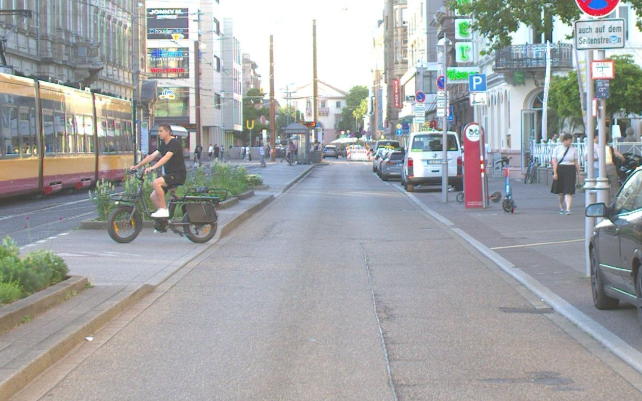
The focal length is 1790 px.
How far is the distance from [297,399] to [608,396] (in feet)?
6.49

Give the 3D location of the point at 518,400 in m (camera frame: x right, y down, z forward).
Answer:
(1.20, 1.21, 10.95)

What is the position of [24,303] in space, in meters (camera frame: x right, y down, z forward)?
(-2.53, 0.87, 15.42)

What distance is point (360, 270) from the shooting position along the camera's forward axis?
72.6 ft

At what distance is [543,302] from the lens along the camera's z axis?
59.8ft

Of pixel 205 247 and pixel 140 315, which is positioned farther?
pixel 205 247

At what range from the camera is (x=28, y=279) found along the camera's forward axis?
16024 millimetres

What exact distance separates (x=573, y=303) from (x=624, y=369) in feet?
16.6

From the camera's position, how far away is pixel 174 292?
61.8ft

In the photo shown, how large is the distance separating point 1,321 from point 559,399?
4.51 metres

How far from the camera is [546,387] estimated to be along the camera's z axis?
11838mm

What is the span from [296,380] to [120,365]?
4.68ft

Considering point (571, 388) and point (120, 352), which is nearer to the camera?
point (571, 388)

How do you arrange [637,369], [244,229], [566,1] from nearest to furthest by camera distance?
[637,369]
[244,229]
[566,1]

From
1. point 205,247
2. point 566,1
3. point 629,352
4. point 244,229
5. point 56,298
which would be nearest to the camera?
point 629,352

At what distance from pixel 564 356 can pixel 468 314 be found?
328 centimetres

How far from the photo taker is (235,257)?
24.7m

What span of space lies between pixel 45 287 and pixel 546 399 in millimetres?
6345

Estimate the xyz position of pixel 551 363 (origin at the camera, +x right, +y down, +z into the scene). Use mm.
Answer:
(1662, 1164, 12938)

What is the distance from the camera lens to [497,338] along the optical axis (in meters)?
14.7

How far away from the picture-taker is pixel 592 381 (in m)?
12.0

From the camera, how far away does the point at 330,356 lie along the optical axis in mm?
13263

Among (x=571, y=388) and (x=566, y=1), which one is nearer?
(x=571, y=388)
